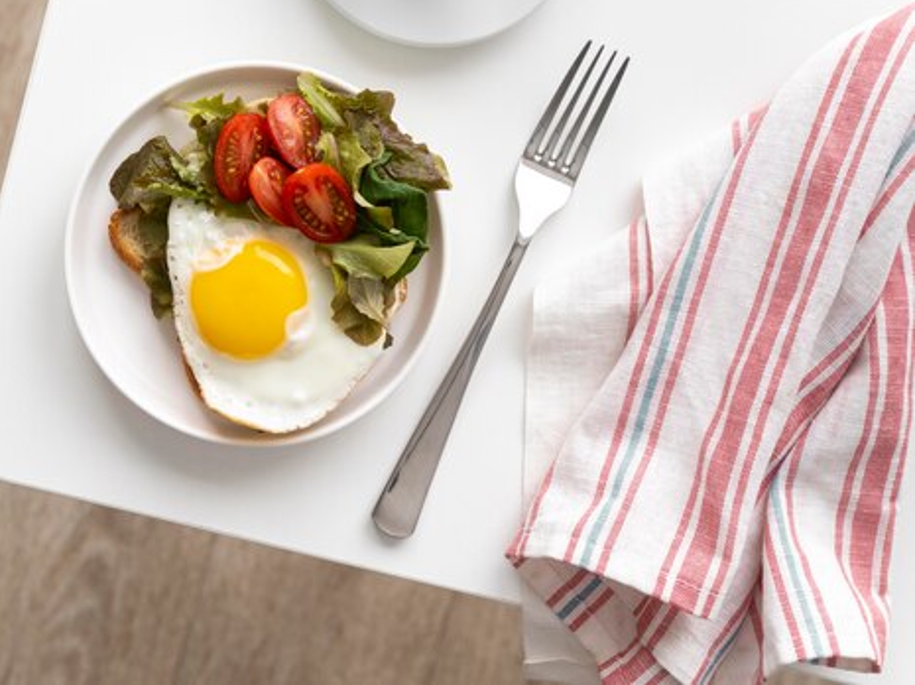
From the lens, the fried egg located at (258, 321) is about seventy-two centimetres away.
Going straight from the red tomato located at (239, 154) to the fork tine located at (583, 119) covers fourteen centimetres.
The real-world distance between the fork handle located at (439, 418) and the fried egg located at (258, 321) is approximately eight centimetres.
The distance between the lens and the fork tine located at (583, 119) is seventy-five centimetres.
Along the camera's viewing axis, the metal fork located at (534, 211) is seventy-five centimetres out.
